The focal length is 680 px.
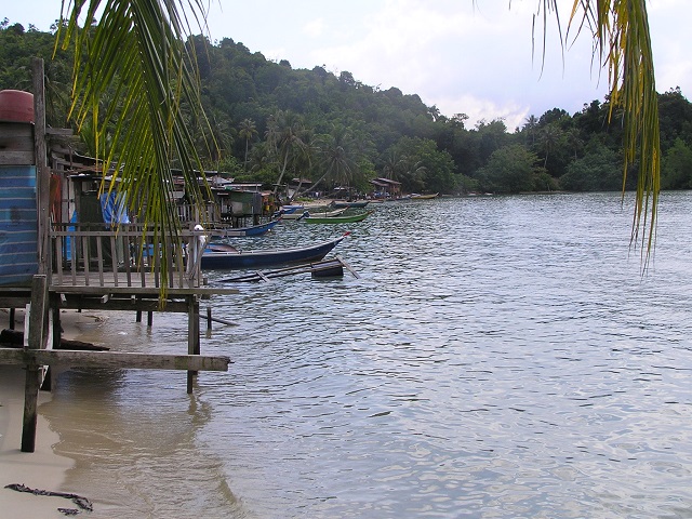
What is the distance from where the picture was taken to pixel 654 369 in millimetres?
12250

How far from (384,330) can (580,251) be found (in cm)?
1984

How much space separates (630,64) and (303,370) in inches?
416

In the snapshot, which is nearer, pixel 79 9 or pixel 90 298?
pixel 79 9

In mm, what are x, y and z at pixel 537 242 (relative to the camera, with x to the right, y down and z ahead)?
(10707, -935, 37875)

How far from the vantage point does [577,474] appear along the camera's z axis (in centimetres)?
790

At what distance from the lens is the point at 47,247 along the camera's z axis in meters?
8.95

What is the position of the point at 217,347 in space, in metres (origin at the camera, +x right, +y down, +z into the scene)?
(-2.56, 1.76, 13.58)

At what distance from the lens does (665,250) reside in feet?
103

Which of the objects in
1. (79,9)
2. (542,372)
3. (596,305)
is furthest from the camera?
(596,305)

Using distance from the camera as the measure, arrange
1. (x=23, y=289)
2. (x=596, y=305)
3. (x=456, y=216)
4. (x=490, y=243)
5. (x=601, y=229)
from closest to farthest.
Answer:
(x=23, y=289), (x=596, y=305), (x=490, y=243), (x=601, y=229), (x=456, y=216)

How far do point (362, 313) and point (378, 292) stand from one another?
3.49m

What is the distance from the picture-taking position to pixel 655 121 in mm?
1903

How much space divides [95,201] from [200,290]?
4.34 m

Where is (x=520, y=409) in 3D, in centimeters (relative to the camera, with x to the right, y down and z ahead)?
(259, 222, 1009)

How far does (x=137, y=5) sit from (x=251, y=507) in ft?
17.9

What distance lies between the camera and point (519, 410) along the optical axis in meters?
10.0

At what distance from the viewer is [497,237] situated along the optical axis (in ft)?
139

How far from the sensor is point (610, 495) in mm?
7371

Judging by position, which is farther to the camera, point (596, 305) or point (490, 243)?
point (490, 243)

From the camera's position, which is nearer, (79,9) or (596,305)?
(79,9)

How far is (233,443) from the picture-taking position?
8.31 m

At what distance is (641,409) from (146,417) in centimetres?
716
